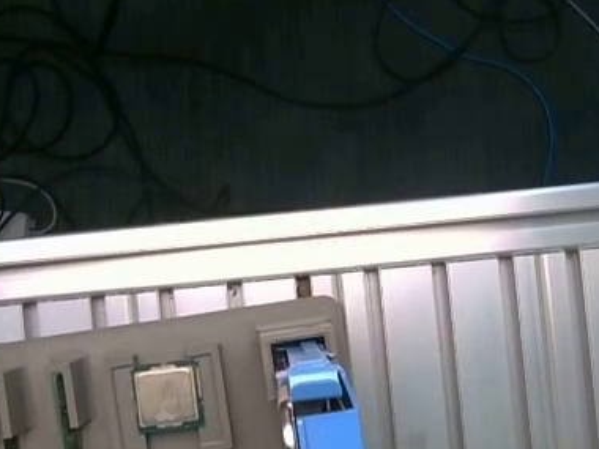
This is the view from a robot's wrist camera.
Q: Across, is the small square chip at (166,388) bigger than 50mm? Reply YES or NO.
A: NO
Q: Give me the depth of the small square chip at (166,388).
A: 339mm
